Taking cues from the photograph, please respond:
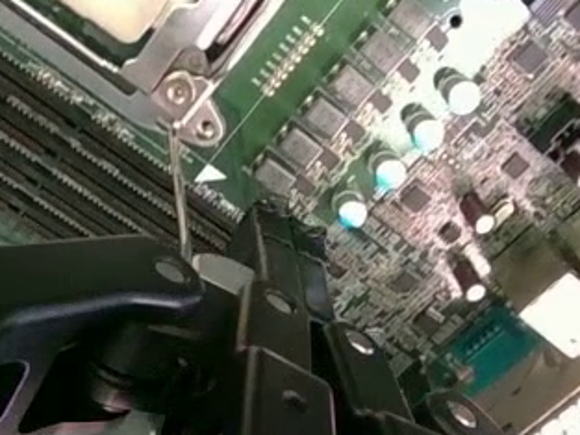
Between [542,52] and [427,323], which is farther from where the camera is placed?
[427,323]

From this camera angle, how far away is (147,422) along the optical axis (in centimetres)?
11.0

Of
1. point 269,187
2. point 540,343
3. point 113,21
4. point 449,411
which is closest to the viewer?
point 449,411

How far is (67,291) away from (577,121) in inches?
5.75

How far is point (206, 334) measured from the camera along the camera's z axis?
0.361 feet

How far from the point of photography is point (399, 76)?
0.645 ft

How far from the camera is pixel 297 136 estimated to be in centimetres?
19.5

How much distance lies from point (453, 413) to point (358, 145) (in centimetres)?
10.1

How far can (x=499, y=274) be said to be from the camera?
0.714 feet

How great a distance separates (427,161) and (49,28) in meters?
0.105

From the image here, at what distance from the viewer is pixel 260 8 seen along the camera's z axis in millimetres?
183

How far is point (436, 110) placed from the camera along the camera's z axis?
201 mm

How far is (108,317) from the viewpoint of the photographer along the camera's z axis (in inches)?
3.87

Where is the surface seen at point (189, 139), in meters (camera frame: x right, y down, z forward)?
(-0.027, -0.021, 0.199)

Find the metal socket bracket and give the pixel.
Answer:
(184,36)

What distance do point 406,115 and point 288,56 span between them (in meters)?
0.035

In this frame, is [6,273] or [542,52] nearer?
[6,273]

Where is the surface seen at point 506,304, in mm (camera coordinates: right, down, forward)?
(65, 27, 228)

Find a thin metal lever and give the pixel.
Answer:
[180, 186]
